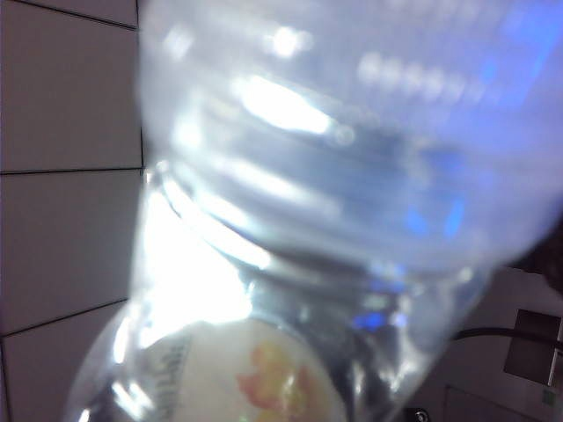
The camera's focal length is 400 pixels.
the point at (518,406) further from lens than the point at (22,273) Answer: Yes.
If I'm looking through this camera, how far away is the point at (499,393)? A rough figure will do. Answer: Around 3.1 metres.
Is the separation between the point at (500,379) and the camera under 6.7 metres? Answer: Yes.
What depth would a depth sensor at the camera report for the point at (507,301)? A rough figure will do. Answer: Around 3.0 metres.
i need the depth for the point at (541,389)
A rough figure will do. Answer: Around 2.9 metres.
From where this photo was taken, how far away is the point at (517,374)? A rough figure will do. Answer: Around 2.9 metres.
